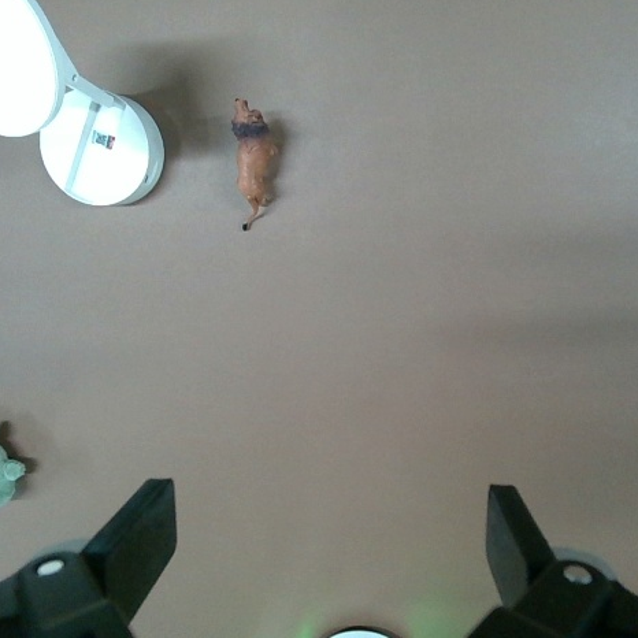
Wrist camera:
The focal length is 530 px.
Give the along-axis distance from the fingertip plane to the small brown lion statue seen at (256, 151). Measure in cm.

Around 37.1 centimetres to go.

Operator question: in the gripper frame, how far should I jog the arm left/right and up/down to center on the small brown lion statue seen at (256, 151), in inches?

It's 3.8 inches to the left and 7.5 inches up.

